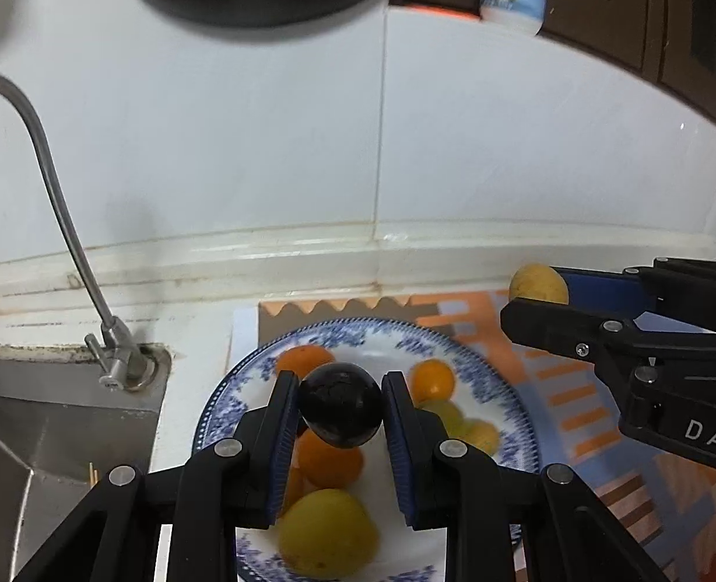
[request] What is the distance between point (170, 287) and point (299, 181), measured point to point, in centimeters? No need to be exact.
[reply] 16
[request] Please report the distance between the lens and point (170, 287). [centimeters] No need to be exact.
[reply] 31
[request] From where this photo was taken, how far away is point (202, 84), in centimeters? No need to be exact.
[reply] 22
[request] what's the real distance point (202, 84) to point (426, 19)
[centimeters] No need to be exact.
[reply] 17
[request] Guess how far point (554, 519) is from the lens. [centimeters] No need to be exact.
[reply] 5
